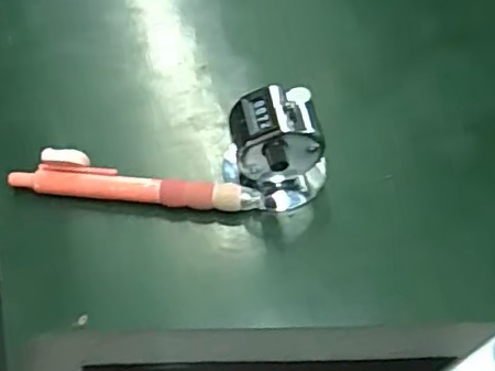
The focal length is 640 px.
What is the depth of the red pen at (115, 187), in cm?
32.2
